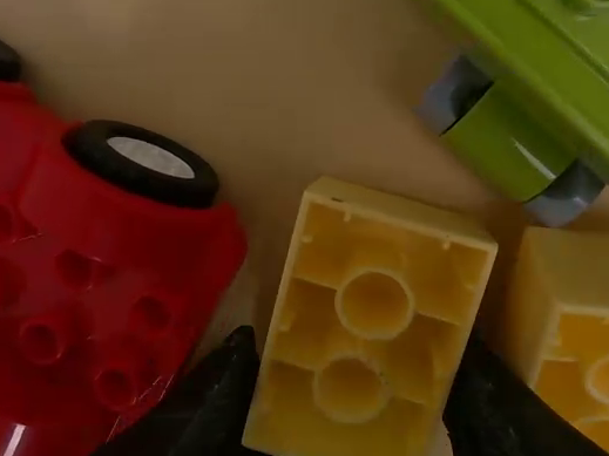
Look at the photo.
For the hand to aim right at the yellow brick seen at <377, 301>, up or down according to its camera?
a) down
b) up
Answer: b
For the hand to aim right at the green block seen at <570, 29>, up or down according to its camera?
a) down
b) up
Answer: b
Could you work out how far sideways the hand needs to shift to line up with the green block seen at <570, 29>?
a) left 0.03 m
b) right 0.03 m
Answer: b
